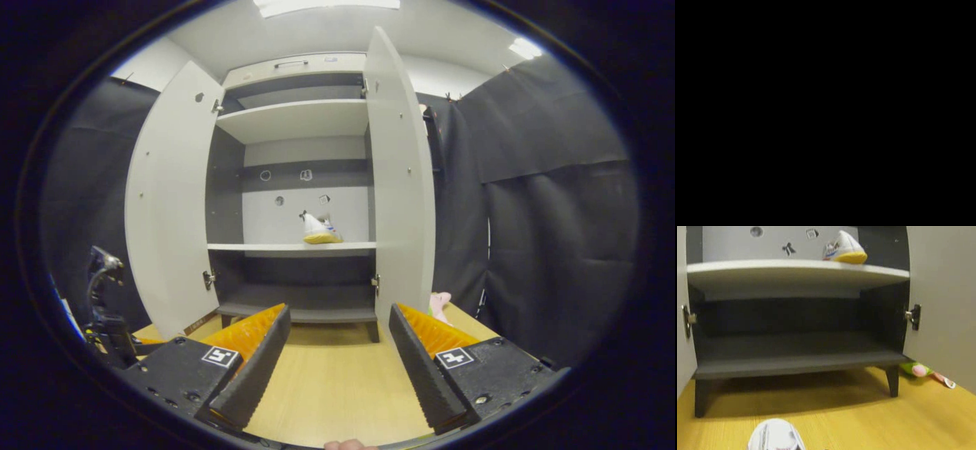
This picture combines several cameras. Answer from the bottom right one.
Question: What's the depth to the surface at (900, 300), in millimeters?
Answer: 471 millimeters

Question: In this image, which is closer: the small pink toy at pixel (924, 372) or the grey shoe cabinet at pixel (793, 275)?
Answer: The grey shoe cabinet

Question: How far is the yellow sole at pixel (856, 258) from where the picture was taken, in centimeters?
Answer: 35.9 centimeters

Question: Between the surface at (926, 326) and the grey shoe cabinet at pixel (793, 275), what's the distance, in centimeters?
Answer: 27.3 centimeters

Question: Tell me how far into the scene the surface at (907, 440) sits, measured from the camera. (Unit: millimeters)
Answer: 340 millimeters

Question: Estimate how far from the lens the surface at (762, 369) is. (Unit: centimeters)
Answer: 34.8 centimeters

